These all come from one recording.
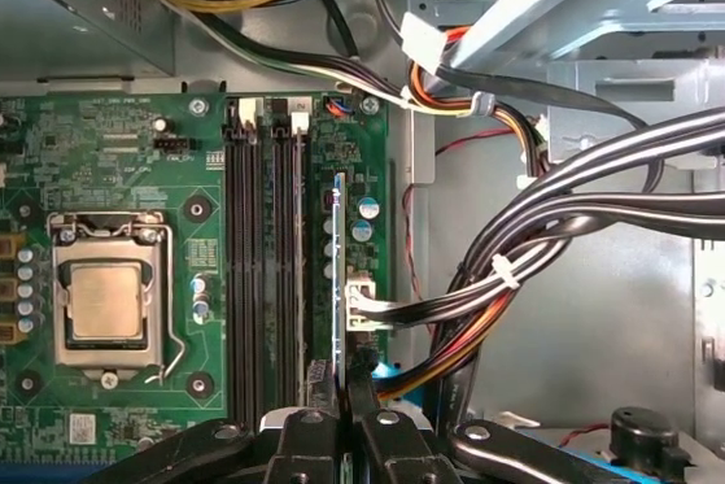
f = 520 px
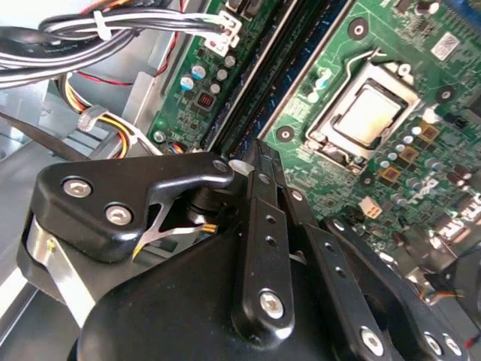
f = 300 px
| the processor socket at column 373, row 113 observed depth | 192 millimetres |
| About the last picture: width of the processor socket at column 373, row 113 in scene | 68 millimetres |
